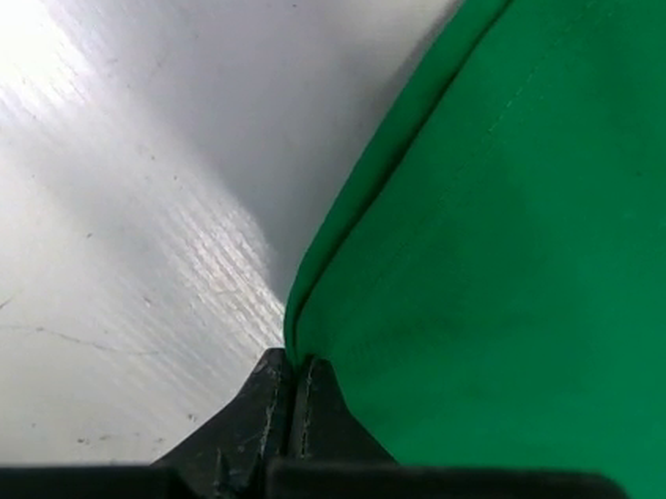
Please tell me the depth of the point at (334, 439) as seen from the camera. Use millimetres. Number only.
89

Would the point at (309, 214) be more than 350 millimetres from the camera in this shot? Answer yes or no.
No.

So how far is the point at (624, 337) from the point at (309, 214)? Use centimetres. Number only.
10.7

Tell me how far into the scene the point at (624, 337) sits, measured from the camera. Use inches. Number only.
7.5

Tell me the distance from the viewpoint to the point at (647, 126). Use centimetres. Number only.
15.4

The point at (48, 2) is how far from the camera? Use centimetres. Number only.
12.8

